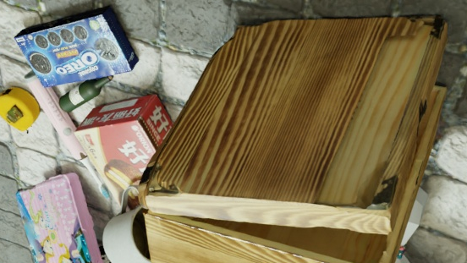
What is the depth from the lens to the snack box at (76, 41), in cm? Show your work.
Edges: (28, 63), (126, 36)
True span across the line of sight ≈ 12.9 cm
Span in the image = √((126 − 28)² + (63 − 36)²) = 102 px
Focal length ≈ 780 px
Depth = focal length × true span / span in the image = 780 × 12.9 / 102 = 98.6 cm
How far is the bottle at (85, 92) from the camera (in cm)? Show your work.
Edges: (60, 107), (112, 76)
True span across the line of sight ≈ 7.9 cm
Span in the image = √((112 − 60)² + (107 − 76)²) = 61 px
Depth = focal length × true span / span in the image = 780 × 7.9 / 61 = 101.0 cm
